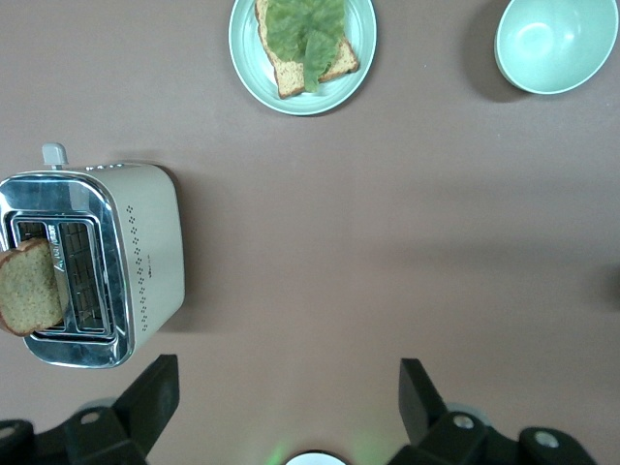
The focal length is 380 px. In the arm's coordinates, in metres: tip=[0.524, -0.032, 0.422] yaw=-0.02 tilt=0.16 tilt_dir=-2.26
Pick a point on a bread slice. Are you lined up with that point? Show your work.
Bread slice: pixel (30, 285)
Spot straight below the gripper: (333, 218)
Error right in the picture ≈ -0.345 m
Error up in the picture ≈ -0.045 m
Picture right, in the arm's axes = (cos(yaw), sin(yaw)) = (cos(-0.02), sin(-0.02)) = (1.000, -0.020)
Picture up, in the arm's axes = (-sin(yaw), cos(yaw)) = (0.020, 1.000)
Move = error right · picture right + error up · picture up = -0.345 · (1.000, -0.020) + (-0.045) · (0.020, 1.000) = (-0.346, -0.038) m
New position = tip + move = (0.524, -0.032) + (-0.346, -0.038) = (0.178, -0.070) m
Length of the move = √((-0.346)² + (-0.038)²) = 0.348 m
Lined up (within 0.02 m)? 0.348 ≥ 0.02, so no
